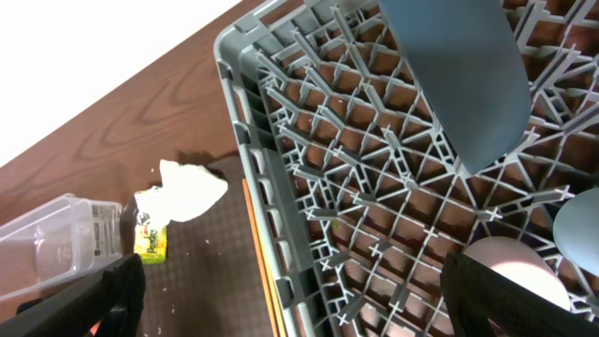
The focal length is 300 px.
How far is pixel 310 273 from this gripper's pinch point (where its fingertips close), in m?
0.305

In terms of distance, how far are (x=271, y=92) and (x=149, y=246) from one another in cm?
34.0

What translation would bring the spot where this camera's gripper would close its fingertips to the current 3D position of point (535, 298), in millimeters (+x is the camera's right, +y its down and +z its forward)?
(51, -7, -31)

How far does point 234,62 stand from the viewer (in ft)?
1.403

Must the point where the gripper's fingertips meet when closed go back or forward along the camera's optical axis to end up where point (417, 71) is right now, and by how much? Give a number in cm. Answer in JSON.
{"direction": "forward", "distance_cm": 6.0}

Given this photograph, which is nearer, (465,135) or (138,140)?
(465,135)

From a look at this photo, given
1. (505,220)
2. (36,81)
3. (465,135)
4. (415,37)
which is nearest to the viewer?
(415,37)

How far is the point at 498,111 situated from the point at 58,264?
0.810m

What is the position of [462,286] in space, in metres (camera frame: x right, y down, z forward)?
(0.043, 0.031, 0.078)

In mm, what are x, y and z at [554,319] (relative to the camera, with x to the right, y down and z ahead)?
(49, 29, 58)

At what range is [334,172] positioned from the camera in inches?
15.84

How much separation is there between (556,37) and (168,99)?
0.580 m

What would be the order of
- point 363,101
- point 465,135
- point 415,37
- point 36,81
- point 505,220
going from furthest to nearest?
point 36,81, point 363,101, point 505,220, point 465,135, point 415,37

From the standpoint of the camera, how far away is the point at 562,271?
0.295 metres

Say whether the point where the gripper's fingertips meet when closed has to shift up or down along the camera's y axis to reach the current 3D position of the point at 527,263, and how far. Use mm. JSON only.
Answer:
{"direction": "down", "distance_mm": 41}

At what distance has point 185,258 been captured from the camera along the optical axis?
1.633 feet

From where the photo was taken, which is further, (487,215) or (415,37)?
(487,215)

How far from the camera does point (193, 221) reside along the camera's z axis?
0.502 metres

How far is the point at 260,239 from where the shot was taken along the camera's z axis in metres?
0.445

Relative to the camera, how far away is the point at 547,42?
32.8 cm

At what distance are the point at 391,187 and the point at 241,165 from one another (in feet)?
0.754

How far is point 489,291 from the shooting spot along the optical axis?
6.9 cm

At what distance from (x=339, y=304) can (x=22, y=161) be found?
862 mm

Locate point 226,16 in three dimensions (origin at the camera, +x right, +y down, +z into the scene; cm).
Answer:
(-12.4, -26.9, 54.0)

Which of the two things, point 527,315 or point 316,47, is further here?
point 316,47

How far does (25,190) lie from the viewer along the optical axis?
0.737 meters

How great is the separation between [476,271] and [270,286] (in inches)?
15.30
